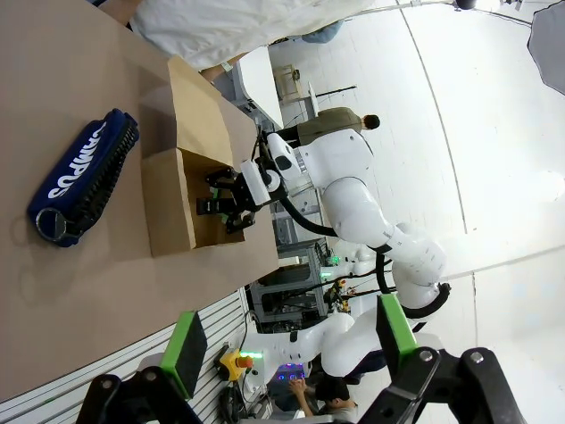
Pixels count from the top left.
range to the flap lid at 199,109:
2.1 ft
point 397,186 distance from viewpoint:
13.0 ft
point 87,14 range from camera:
1.4 ft
distance between the flap lid at 199,109 and point 397,186:
12.1 ft
